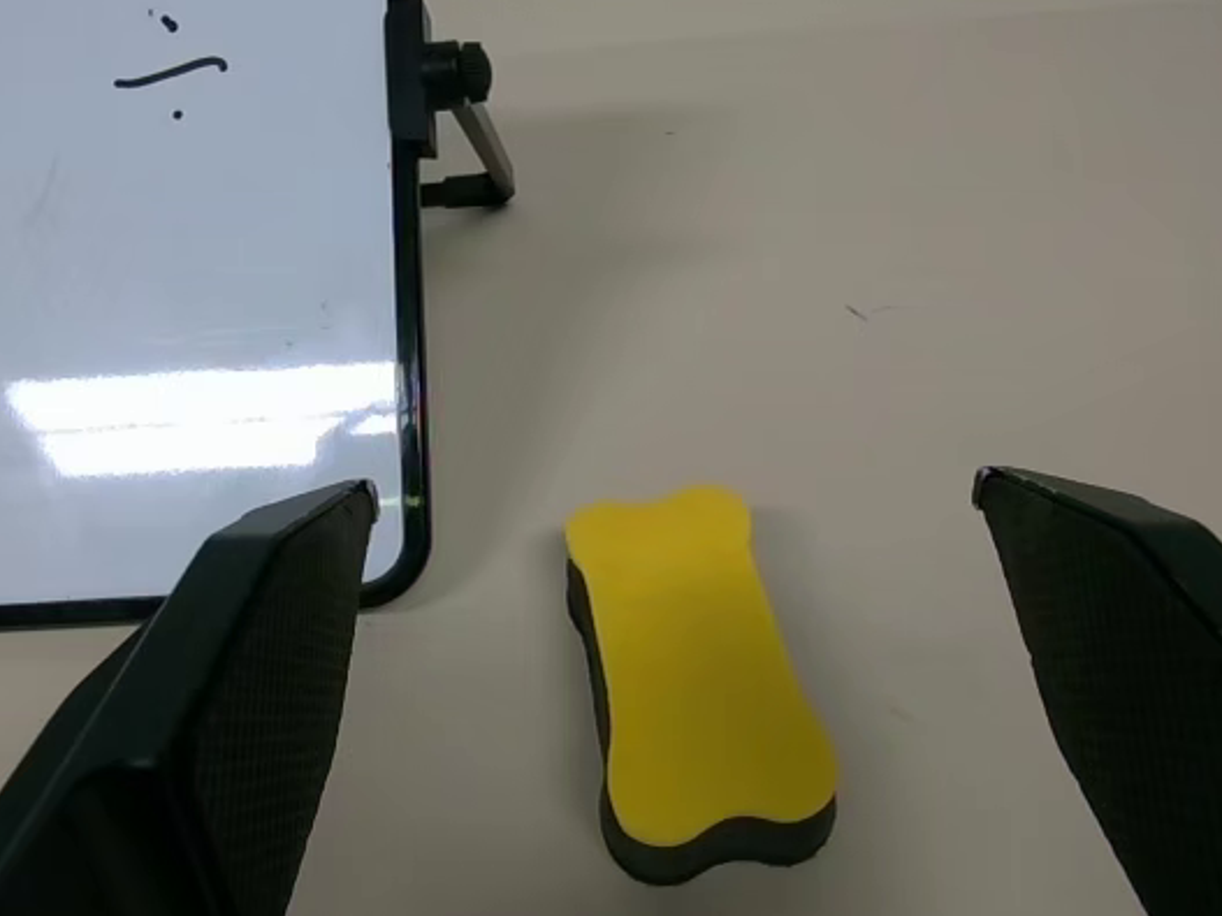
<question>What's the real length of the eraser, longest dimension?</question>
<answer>In real life, the eraser is about 6.6 centimetres long.</answer>
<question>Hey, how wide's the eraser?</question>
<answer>Side to side, the width of the eraser is about 3.4 centimetres.</answer>
